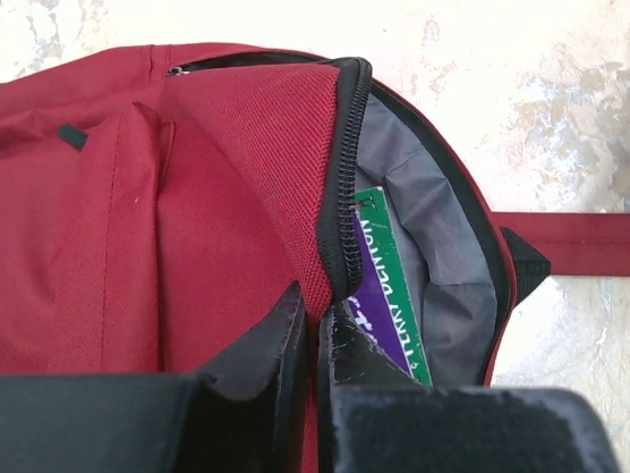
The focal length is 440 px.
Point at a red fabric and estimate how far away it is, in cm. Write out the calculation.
Position in the image: (597, 245)
Edges: (594, 274), (596, 213)
Size in pixels = √((596 - 594)² + (274 - 213)²) = 61 px
Actual size ≈ 4.2 cm
Distance from the camera = focal length × actual size / size in pixels = 440 × 4.2 / 61 = 30.3 cm
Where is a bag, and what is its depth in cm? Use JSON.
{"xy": [164, 188], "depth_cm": 23.5}
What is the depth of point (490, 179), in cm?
31.5
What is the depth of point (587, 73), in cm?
32.3
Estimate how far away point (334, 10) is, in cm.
35.1
